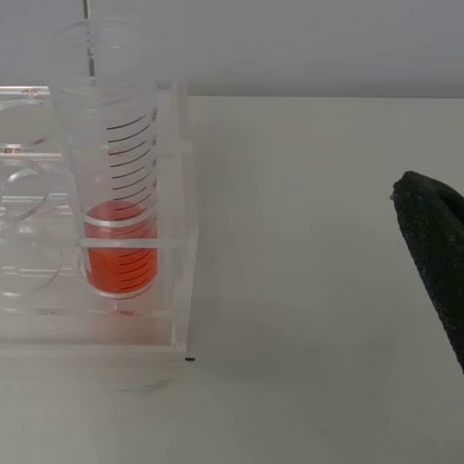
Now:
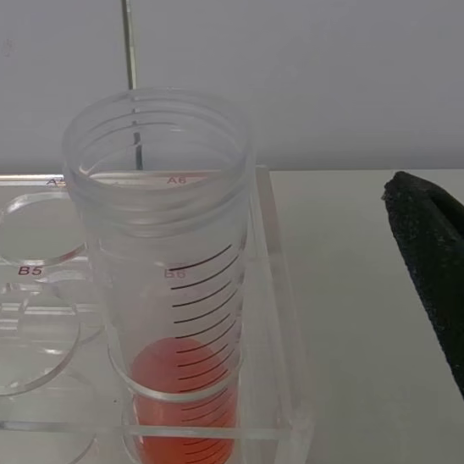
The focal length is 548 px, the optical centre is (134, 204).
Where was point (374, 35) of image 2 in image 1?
out of view
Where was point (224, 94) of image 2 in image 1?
[165, 29]
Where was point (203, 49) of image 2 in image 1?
out of view
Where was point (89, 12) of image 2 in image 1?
out of view
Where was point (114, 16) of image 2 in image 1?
out of view
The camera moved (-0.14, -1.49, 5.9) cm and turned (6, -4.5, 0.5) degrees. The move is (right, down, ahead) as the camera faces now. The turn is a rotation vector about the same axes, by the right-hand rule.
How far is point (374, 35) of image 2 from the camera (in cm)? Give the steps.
Same point in image 1: out of view, so can't triangulate
Depth by eye ≈ 24.5 cm
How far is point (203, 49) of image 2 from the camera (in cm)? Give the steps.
Same point in image 1: out of view, so can't triangulate
Depth by eye ≈ 25.3 cm
